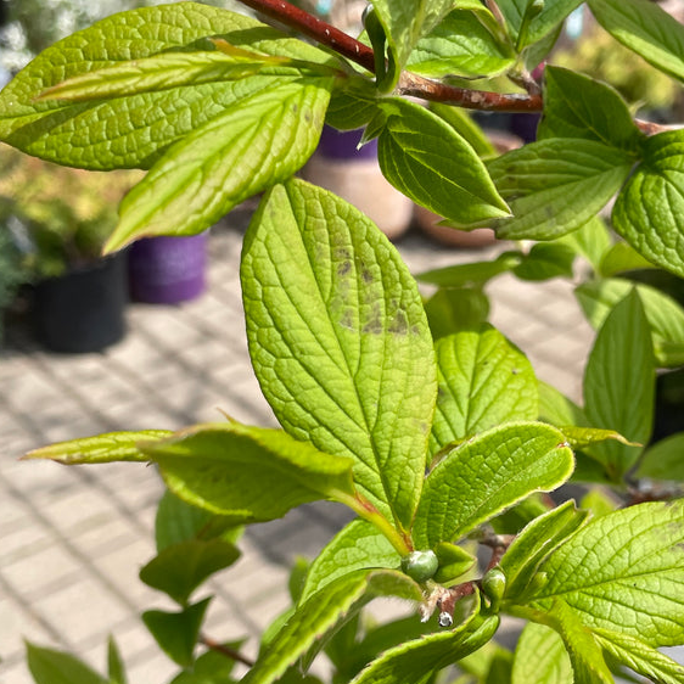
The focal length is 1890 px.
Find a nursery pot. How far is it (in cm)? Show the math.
Position in the image: (359, 179)
Endpoints: (320, 135), (405, 229)
Size in the image = √((405 - 320)² + (229 - 135)²) = 127 px
Real size ≈ 23.9 cm
Distance = focal length × real size / size in the image = 1890 × 23.9 / 127 = 355.7 cm
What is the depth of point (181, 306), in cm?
342.3
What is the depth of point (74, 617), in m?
2.674
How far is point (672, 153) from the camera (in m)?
1.415
